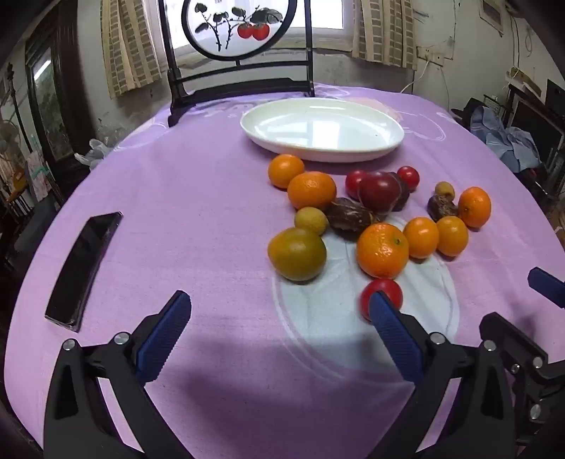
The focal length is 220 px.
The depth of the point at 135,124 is 1.03 m.
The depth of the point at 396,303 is 0.12 m.
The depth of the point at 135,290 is 0.16 m.
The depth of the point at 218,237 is 0.19 m.
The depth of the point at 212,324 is 0.14 m.
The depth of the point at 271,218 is 0.21 m.
